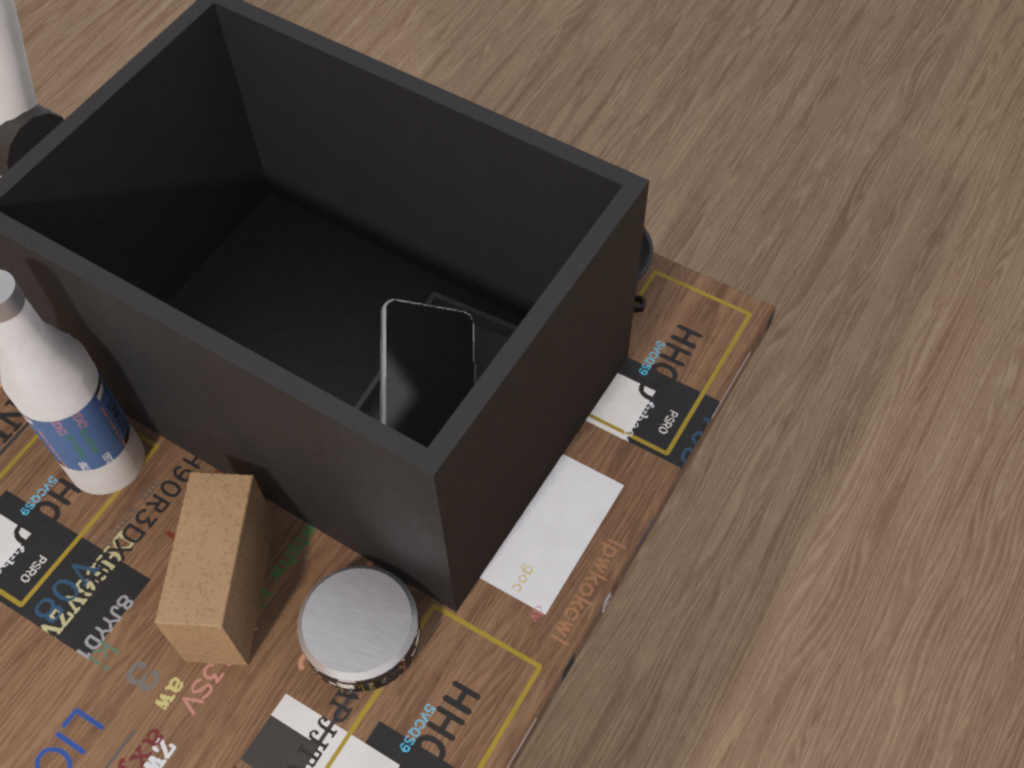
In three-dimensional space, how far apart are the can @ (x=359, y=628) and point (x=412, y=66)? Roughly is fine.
1.74m
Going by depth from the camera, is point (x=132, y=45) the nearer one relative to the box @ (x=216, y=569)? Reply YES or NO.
NO
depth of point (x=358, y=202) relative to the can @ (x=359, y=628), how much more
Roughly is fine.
0.18m
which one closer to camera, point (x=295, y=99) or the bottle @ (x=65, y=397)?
the bottle @ (x=65, y=397)
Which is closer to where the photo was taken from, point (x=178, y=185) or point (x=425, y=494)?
point (x=425, y=494)
